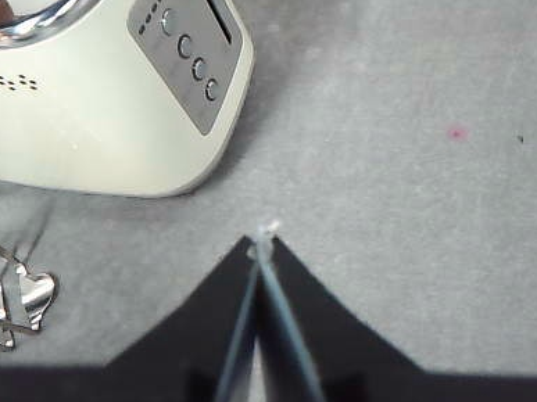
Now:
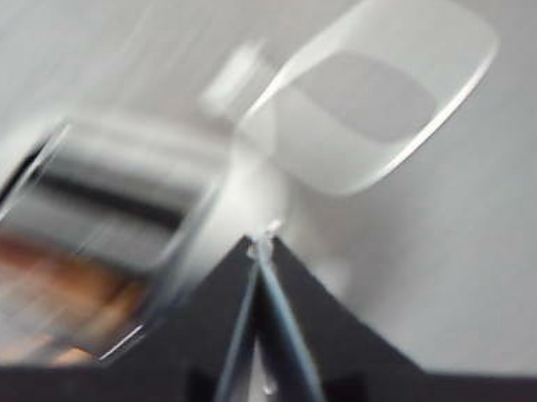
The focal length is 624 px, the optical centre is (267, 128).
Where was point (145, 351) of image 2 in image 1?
on the gripper
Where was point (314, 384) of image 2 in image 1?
on the gripper
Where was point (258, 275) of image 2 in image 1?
on the gripper
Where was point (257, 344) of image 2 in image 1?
on the gripper
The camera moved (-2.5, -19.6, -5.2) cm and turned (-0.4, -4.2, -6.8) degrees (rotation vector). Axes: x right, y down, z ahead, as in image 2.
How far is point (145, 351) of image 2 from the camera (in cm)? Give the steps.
Same point in image 1: it moves with the camera, so can't triangulate
Depth by eye ≈ 8.4 cm
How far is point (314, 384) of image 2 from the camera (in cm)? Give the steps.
Same point in image 1: it moves with the camera, so can't triangulate
Depth by eye ≈ 7.8 cm
